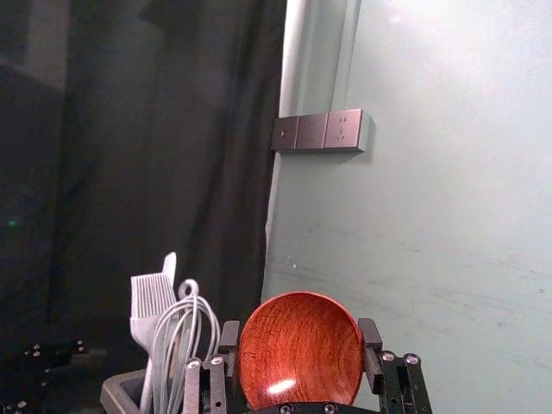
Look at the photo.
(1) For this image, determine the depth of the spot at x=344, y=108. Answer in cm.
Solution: 81.5cm
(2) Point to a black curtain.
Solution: x=165, y=156
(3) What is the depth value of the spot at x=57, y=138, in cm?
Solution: 67.8cm
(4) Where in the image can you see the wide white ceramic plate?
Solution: I'd need a view that shows the wide white ceramic plate, and this one doesn't.
